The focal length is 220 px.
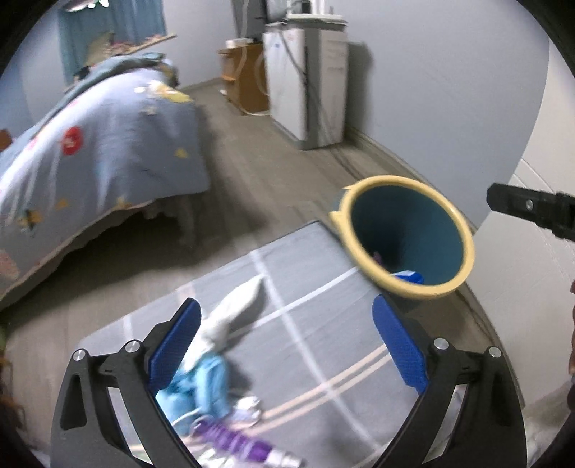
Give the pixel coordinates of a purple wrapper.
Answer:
[234,443]

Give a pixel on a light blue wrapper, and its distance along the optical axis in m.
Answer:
(201, 385), 0.200 m

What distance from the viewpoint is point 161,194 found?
1.618ft

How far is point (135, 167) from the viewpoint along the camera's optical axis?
0.413 meters

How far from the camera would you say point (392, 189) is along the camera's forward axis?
41.3 cm

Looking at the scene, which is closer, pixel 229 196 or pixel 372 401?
pixel 372 401

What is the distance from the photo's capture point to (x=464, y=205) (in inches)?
22.50

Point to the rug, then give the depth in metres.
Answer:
(316, 342), 0.262 metres

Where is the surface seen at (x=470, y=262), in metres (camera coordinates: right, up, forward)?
(0.301, -0.041, 0.273)

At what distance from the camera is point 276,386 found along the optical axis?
0.229 meters

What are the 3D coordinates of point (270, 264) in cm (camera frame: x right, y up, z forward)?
(-2.7, -4.0, 33.6)

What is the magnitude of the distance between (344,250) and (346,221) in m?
0.046

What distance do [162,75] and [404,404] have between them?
1.154m

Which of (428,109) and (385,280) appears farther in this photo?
(428,109)

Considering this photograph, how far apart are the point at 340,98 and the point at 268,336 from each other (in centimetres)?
96.8

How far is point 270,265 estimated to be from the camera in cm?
33.4

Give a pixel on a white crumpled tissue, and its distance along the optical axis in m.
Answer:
(237, 313), 0.265 m

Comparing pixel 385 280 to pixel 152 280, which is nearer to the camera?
pixel 385 280

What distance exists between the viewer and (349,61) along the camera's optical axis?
73.8 cm

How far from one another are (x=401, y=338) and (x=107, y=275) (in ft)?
2.857

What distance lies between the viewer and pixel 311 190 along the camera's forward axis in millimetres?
794

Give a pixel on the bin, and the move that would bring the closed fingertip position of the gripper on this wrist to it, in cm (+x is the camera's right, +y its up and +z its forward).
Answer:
(406,234), offset (28.7, 4.3, 35.2)
